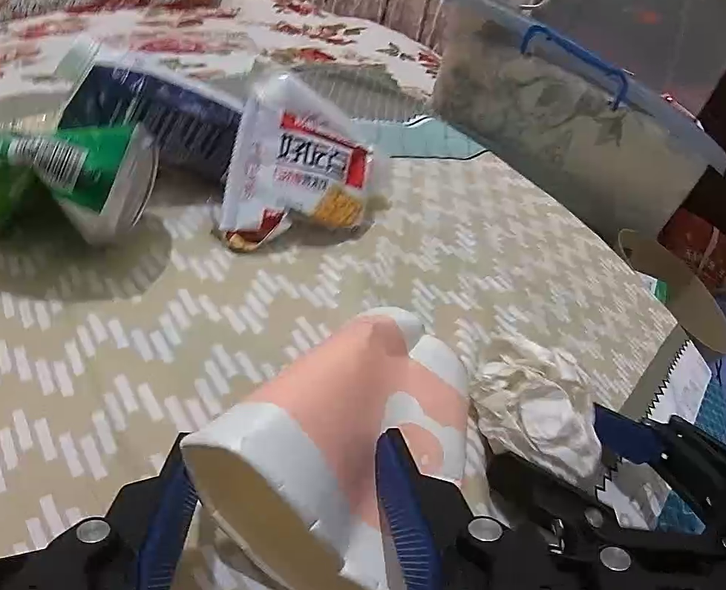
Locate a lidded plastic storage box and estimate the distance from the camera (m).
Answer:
(563, 120), 0.556 m

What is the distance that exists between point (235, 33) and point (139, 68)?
0.95 m

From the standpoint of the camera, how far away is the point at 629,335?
318 millimetres

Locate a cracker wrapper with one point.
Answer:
[303,165]

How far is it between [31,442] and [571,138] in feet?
2.16

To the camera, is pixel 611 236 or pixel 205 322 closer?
pixel 205 322

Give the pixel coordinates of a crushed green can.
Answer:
(43, 179)

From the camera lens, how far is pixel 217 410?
154 millimetres

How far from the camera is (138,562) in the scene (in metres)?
0.06

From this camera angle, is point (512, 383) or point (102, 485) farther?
point (512, 383)

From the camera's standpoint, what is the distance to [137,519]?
0.07m

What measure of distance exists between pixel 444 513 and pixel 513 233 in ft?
1.04

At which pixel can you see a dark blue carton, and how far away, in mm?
(154, 113), 209 mm

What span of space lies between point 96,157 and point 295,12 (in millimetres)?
1403

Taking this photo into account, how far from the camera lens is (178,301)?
0.611 feet

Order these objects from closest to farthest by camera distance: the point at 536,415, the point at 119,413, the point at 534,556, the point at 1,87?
1. the point at 534,556
2. the point at 119,413
3. the point at 536,415
4. the point at 1,87

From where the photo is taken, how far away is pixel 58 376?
0.14 meters

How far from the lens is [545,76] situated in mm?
544

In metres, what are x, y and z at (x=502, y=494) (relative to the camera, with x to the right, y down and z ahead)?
(0.059, 0.079, 0.167)

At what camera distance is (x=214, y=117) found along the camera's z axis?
22.6cm

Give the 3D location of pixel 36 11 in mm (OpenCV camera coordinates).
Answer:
(-863, -846, 855)

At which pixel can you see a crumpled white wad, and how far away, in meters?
(540, 402), 0.174 meters
